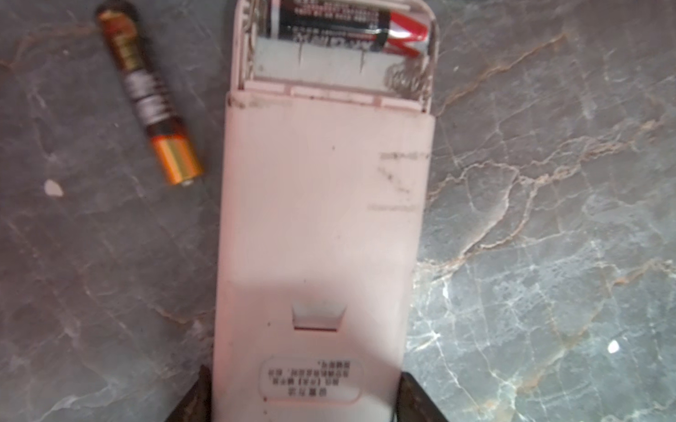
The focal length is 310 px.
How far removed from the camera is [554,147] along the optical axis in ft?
0.369

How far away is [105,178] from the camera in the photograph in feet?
0.261

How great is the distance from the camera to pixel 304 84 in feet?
0.266

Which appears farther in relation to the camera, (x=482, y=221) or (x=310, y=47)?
(x=482, y=221)

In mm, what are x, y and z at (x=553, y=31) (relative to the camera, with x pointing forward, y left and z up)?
(107, -67, 53)

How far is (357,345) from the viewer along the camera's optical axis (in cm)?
8.4

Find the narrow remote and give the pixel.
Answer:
(318, 229)

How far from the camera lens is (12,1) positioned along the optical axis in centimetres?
7.0

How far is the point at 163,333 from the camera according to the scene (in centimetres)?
8.8

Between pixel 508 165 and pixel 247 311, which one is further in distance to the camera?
pixel 508 165

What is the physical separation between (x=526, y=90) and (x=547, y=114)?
0.011 metres

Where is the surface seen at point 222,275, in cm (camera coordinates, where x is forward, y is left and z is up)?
(7.6, 3.0, -1.6)

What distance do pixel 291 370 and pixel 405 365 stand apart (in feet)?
0.150

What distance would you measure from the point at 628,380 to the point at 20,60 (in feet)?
0.742

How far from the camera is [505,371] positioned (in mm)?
118

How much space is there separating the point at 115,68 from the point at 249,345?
7.8 centimetres

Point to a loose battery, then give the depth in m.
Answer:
(148, 91), 0.078 m

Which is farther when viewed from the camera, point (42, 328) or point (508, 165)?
point (508, 165)

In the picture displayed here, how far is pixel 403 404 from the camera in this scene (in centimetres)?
8.7
